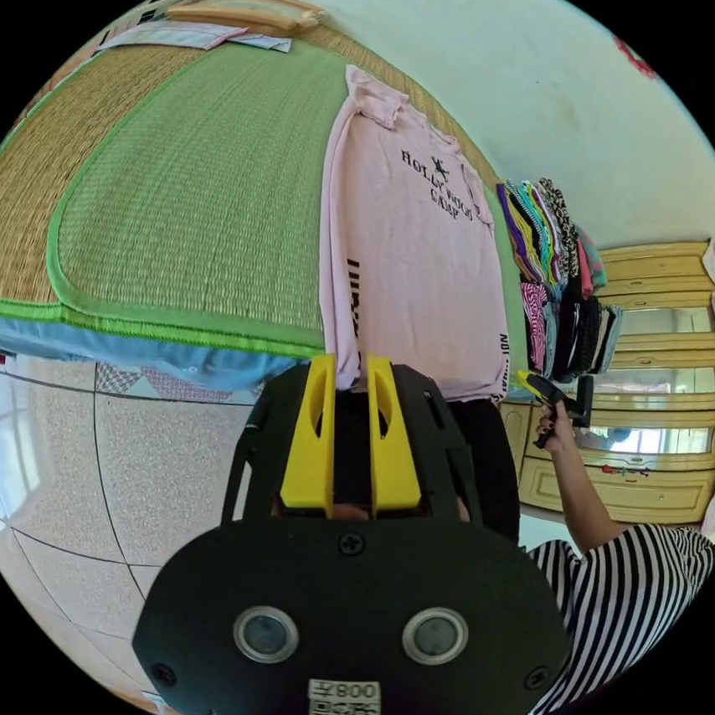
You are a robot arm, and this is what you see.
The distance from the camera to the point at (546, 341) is 1188 mm.
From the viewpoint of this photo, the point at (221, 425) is 795 mm away.
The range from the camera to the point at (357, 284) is 330 mm.
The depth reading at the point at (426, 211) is 455 mm.
